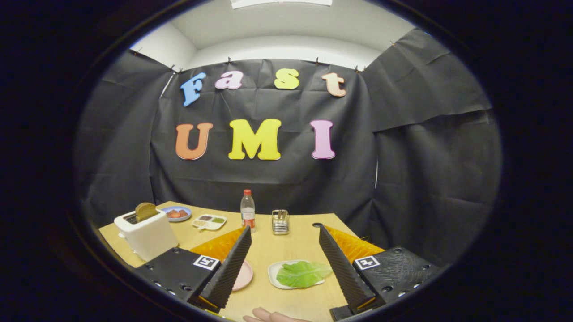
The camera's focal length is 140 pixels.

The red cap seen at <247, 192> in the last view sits 56.9 centimeters from the camera.
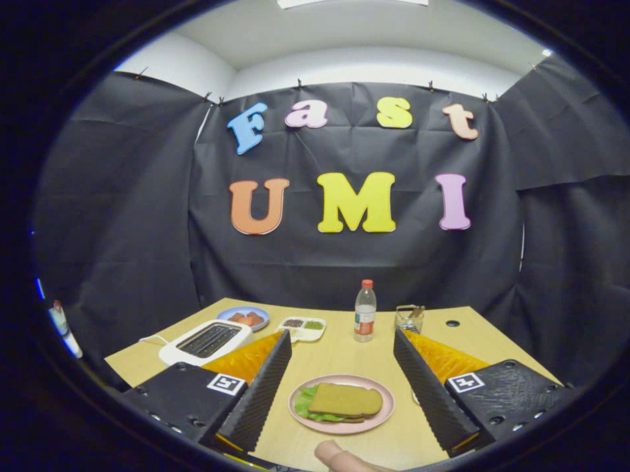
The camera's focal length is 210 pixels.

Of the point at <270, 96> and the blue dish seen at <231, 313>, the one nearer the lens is the blue dish seen at <231, 313>.
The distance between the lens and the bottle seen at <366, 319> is 55.8 centimeters.
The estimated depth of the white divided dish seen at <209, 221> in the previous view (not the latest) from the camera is 58.5 centimeters.
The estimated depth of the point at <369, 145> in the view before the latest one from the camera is 95.5 centimeters.
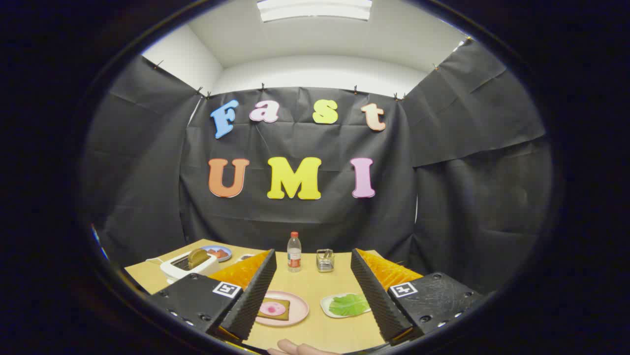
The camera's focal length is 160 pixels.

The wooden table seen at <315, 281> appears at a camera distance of 54.3 centimeters.
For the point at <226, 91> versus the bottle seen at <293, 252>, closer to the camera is the bottle seen at <293, 252>.
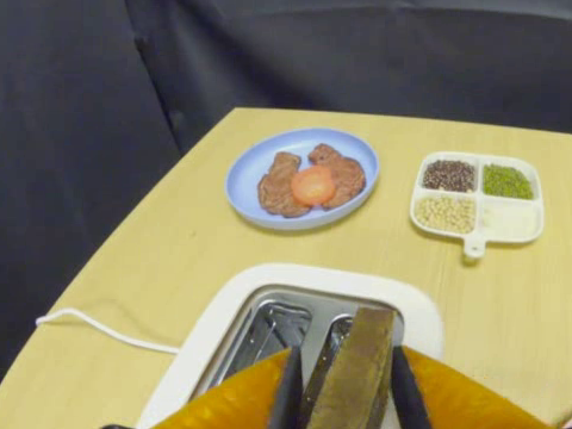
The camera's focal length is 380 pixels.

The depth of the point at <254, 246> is 44.9 centimeters.
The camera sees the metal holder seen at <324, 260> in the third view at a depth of 64.1 centimeters.
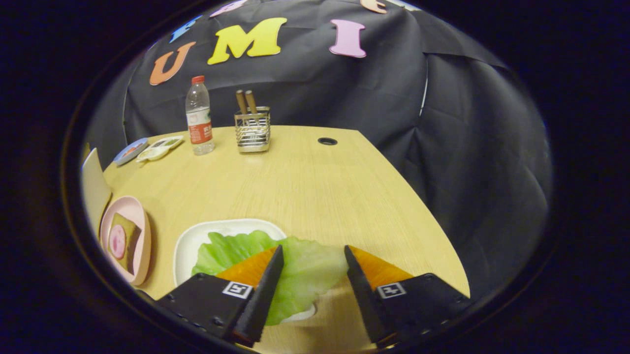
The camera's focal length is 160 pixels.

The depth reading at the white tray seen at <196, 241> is 13.7 centimeters.
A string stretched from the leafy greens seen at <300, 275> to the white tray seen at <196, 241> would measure 14.0 centimeters.
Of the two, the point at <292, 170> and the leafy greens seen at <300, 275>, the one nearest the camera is the leafy greens seen at <300, 275>.
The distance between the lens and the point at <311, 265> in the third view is 69.4 centimeters.
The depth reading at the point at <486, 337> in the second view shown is 43.4 centimeters.
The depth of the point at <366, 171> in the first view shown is 95.7 centimeters.
